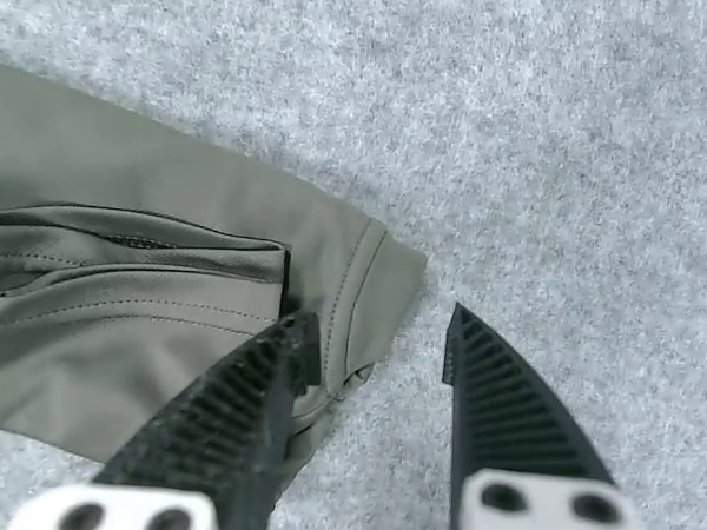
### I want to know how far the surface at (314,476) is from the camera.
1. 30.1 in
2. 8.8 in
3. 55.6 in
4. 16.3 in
2

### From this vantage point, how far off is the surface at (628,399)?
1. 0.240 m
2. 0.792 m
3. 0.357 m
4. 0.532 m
1

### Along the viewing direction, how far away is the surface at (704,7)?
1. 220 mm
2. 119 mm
1

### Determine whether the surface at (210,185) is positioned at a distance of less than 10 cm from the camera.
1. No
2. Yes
1

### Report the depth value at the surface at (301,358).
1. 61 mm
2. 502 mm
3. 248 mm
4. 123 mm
4

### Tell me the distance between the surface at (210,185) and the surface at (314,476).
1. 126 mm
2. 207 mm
1

